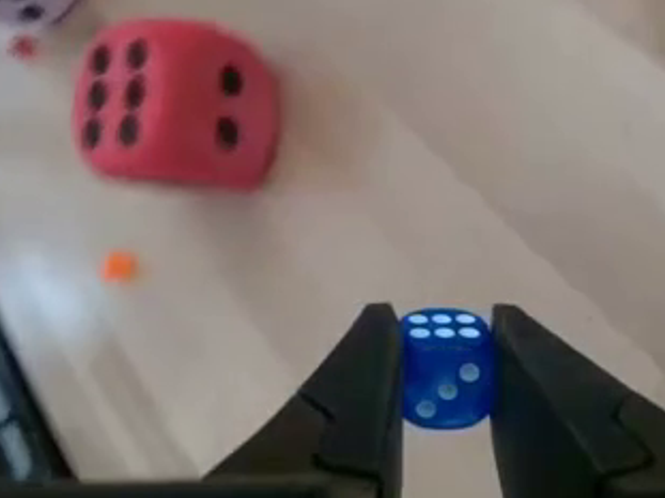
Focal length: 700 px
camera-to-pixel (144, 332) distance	17.9 in
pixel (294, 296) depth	15.1 in
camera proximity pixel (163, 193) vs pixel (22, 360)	pixel (163, 193)
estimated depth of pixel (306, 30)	15.3 in
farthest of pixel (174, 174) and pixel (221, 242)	pixel (221, 242)
